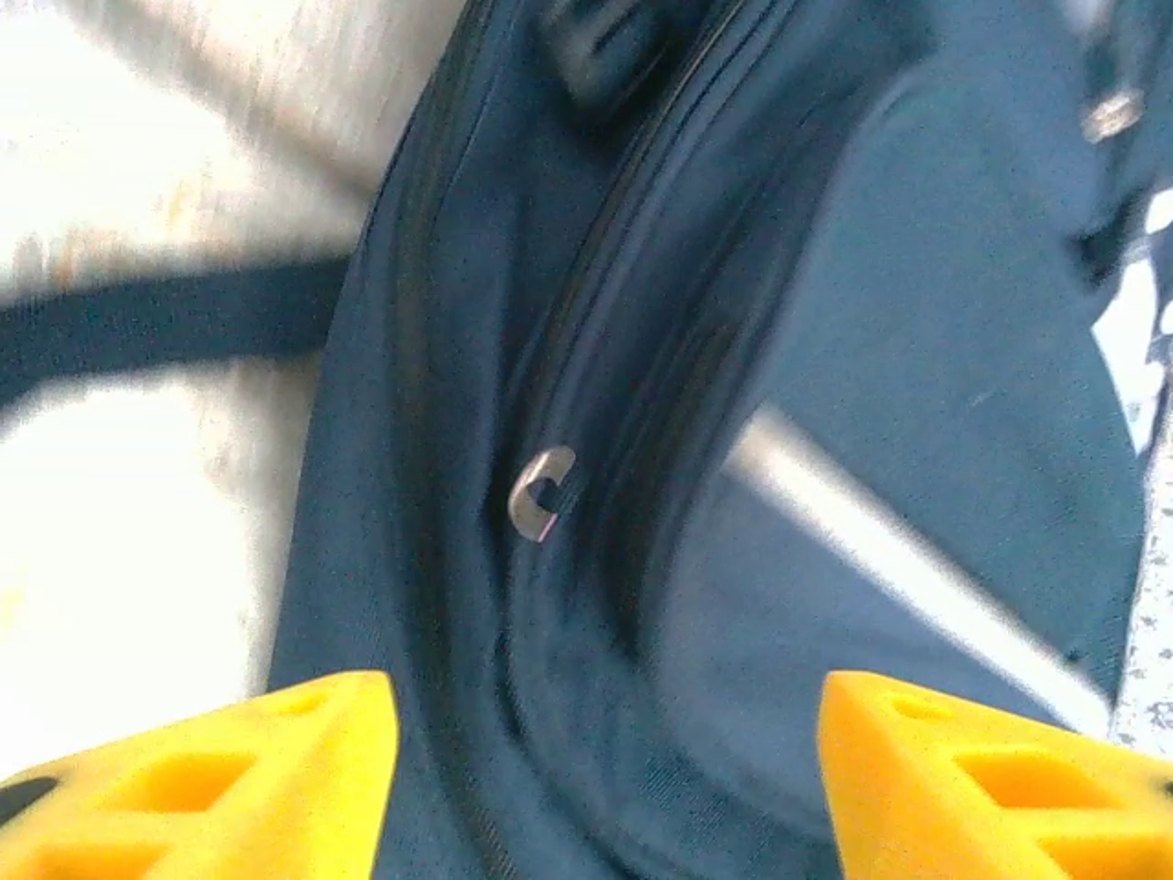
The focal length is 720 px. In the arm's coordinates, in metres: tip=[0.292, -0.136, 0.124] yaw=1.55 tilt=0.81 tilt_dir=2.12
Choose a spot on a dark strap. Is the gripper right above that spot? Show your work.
Dark strap: pixel (263, 310)
Where the gripper would land: (368, 599)
Offset right in the picture ≈ -0.010 m
Offset up in the picture ≈ 0.063 m
Picture right, in the arm's axes = (cos(yaw), sin(yaw)) = (cos(1.55), sin(1.55)) = (0.021, 1.000)
Picture up, in the arm's axes = (-sin(yaw), cos(yaw)) = (-1.000, 0.021)
Move = offset right × picture right + offset up × picture up = -0.010 × (0.021, 1.000) + 0.063 × (-1.000, 0.021) = (-0.063, -0.009) m
Goal = tip + move = (0.292, -0.136) + (-0.063, -0.009) = (0.229, -0.145) m
Length of the move = √((-0.063)² + (-0.009)²) = 0.064 m
Lined up (within 0.02 m)? 0.064 ≥ 0.02, so no
